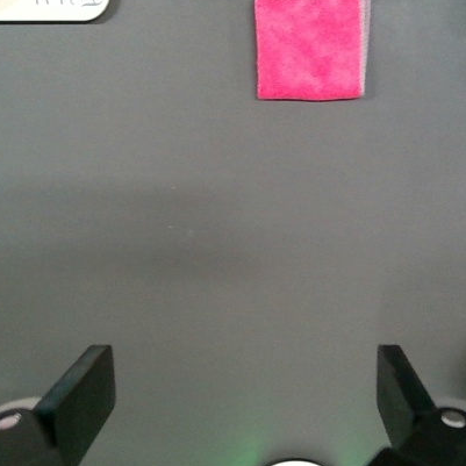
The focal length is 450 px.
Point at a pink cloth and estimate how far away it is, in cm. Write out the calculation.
Location: (312, 26)
Edge pixels: (257, 41), (366, 41)
Size in the image = 366 - 257 = 109 px
Real size ≈ 12.1 cm
Distance from the camera = focal length × real size / size in the image = 450 × 12.1 / 109 = 50.0 cm
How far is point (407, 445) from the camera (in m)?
0.099
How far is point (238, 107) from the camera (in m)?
0.536
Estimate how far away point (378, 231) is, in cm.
56.8
